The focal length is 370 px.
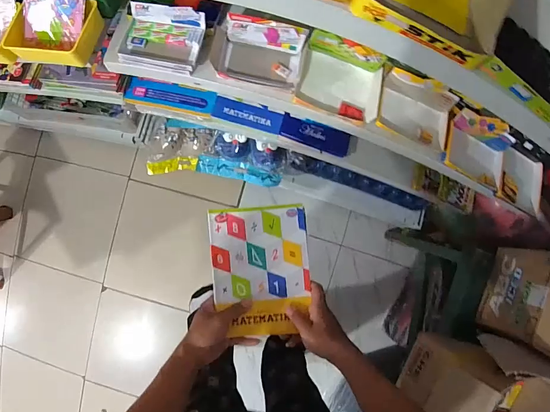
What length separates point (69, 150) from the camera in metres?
1.208

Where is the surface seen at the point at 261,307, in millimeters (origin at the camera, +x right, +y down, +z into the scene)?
(-21, 163, 576)

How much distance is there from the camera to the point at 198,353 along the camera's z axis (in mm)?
488

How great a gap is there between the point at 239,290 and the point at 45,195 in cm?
102.4

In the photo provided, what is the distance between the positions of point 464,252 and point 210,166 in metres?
0.754

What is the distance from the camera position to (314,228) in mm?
1336

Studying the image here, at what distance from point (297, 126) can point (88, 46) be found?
49.0cm

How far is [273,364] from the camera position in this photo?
3.380 ft

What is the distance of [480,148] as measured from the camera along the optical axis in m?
0.644

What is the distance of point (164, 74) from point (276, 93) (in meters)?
0.191

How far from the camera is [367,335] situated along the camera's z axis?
136.8cm

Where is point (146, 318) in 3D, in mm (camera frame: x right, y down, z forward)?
(-860, 752, 2283)

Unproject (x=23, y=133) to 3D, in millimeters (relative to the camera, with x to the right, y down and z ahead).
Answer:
(-964, -330, 1181)

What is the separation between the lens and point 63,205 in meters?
1.203

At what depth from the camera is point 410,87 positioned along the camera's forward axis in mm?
591

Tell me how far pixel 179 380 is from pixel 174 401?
0.104 feet

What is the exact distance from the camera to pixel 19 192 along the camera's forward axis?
3.846 ft
